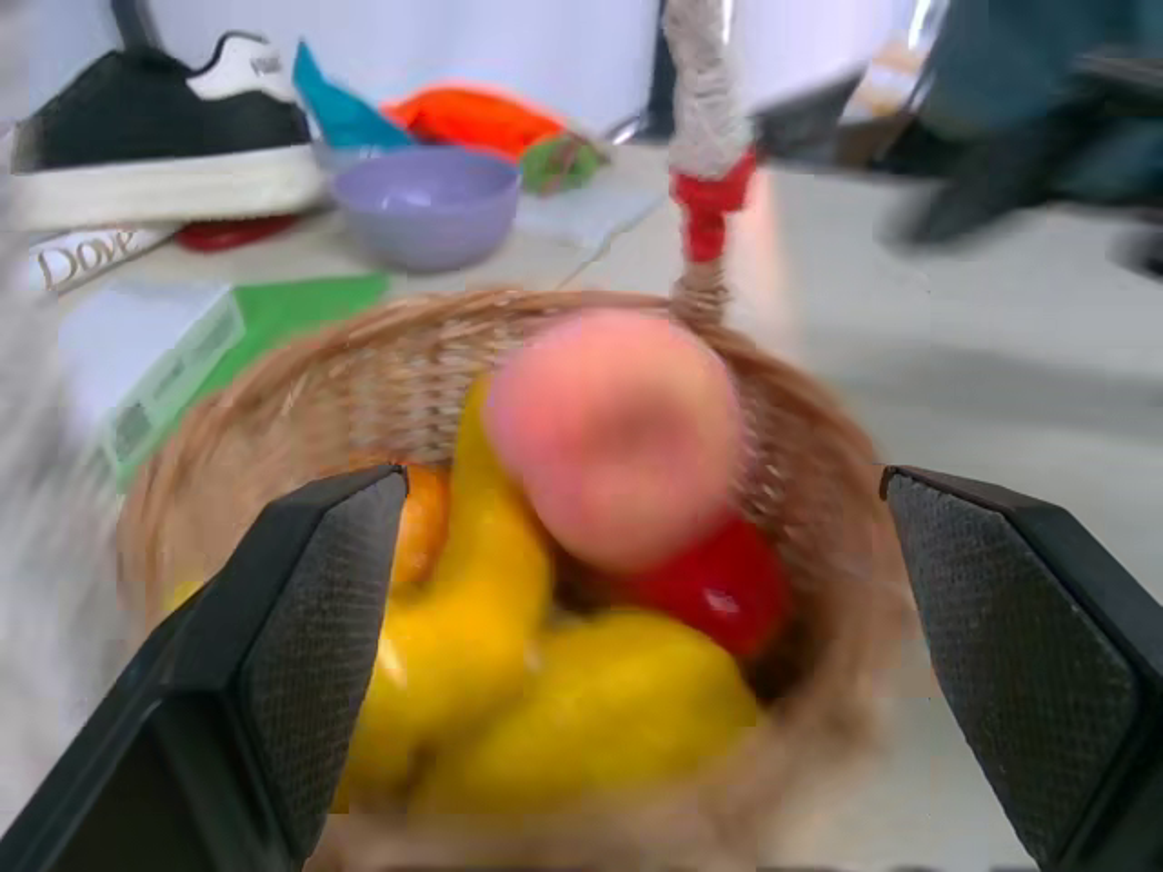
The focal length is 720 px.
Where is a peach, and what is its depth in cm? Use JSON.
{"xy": [611, 416], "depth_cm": 19.5}
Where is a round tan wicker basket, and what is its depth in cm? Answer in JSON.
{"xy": [369, 386], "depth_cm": 26.0}
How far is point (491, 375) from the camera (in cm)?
27.2
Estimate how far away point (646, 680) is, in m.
0.183
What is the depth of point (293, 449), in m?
0.243
